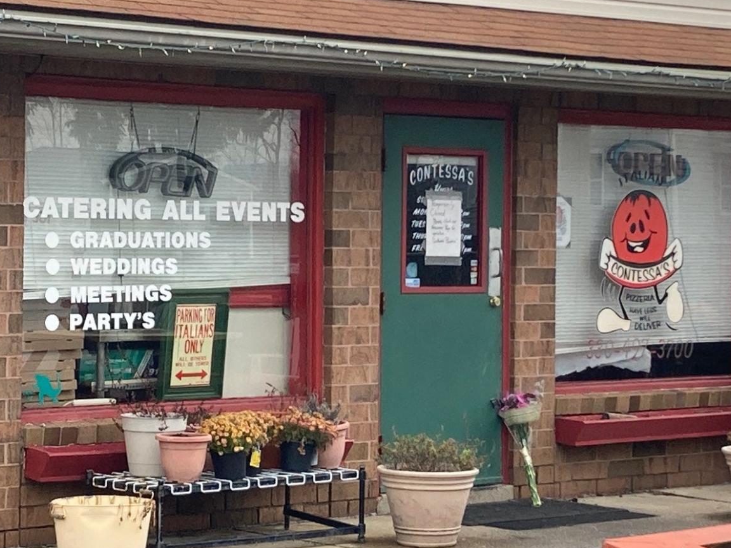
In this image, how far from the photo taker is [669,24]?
1167 centimetres

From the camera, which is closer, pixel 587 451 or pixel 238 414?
pixel 238 414

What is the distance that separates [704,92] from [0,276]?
4.80 m

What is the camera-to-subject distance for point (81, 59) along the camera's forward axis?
9008 millimetres

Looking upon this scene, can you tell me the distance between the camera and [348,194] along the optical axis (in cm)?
1003

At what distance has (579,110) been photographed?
36.6 ft

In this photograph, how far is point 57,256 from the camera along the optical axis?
30.1 feet

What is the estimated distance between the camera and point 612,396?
11322mm

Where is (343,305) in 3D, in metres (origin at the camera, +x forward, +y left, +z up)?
(10.00, 0.14, -0.20)

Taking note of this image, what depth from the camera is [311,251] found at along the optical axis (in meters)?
10.1

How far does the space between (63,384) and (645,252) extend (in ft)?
15.4

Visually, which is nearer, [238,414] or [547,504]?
[238,414]

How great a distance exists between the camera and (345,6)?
10.1 metres

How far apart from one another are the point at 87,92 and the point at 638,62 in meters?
3.66

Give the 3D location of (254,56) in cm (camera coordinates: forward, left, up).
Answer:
(860, 62, 121)

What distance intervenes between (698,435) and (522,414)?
1.76 meters

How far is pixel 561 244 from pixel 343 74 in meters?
2.71

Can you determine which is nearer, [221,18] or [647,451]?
[221,18]

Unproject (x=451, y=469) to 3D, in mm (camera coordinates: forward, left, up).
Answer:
(9110, -505, -1149)

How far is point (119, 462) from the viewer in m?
8.97

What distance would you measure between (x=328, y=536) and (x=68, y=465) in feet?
5.17
